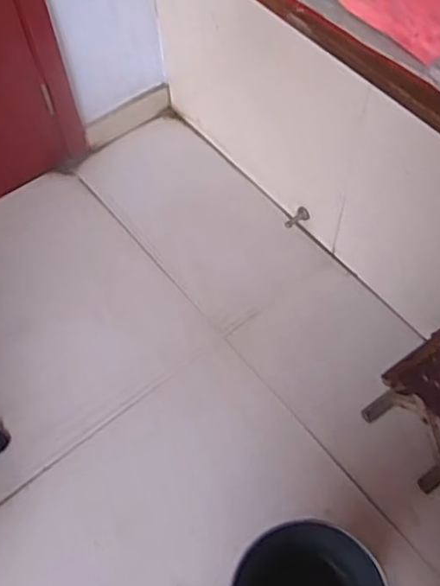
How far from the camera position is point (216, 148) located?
6.273 feet

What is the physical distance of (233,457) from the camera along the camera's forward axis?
148.0cm

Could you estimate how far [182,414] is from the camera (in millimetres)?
1521

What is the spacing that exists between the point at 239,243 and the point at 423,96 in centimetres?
71.7

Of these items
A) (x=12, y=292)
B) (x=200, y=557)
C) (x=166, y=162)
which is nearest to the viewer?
(x=200, y=557)

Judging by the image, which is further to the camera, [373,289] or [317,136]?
[373,289]

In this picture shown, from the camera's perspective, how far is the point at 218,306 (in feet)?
5.336

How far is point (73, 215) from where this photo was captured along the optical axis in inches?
71.32

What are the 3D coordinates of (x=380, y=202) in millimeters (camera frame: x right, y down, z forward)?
(382, -215, 1441)

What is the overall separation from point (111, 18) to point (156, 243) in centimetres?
62.4

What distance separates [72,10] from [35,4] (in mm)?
98

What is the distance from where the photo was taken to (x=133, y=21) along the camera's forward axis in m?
1.715

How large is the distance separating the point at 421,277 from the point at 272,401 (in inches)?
18.63

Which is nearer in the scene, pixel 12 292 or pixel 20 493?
pixel 20 493

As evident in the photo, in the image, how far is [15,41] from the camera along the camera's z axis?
156.9 centimetres

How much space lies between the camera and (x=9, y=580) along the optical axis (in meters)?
1.356

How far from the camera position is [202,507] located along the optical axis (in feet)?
4.706

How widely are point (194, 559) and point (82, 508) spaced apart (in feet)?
0.894

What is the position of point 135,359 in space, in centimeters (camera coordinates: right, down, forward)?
(-21.3, 16.5, 158.5)

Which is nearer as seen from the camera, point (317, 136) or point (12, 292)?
point (317, 136)

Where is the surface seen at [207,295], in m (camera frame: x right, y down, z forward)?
(-0.033, 0.004, 1.646)

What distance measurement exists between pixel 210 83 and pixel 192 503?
1.115 m

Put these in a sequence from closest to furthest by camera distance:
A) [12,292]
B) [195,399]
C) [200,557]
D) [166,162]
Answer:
[200,557], [195,399], [12,292], [166,162]
